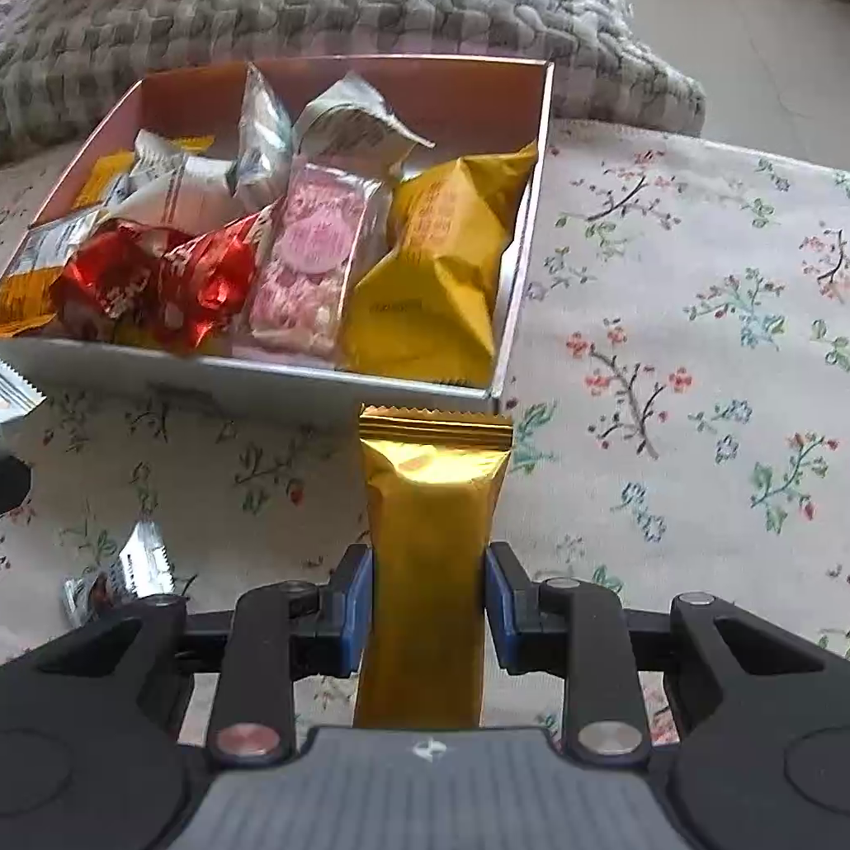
Wider than 1 centimetre? I mean the round pink label. Answer: Yes.
Please identify which of the gold packet at (434, 469) and the round pink label is nearest the camera. Answer: The gold packet.
